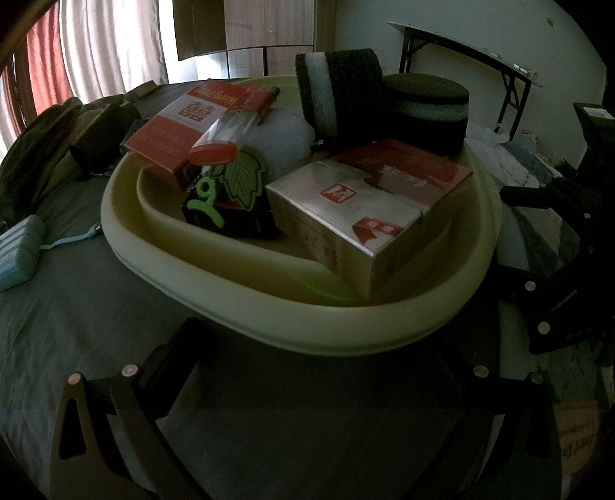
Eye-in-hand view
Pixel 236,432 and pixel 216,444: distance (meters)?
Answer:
0.011
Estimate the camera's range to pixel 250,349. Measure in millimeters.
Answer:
95
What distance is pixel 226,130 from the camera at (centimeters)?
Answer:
8.3
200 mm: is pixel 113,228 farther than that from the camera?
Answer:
No
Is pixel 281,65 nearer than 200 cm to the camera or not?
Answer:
Yes
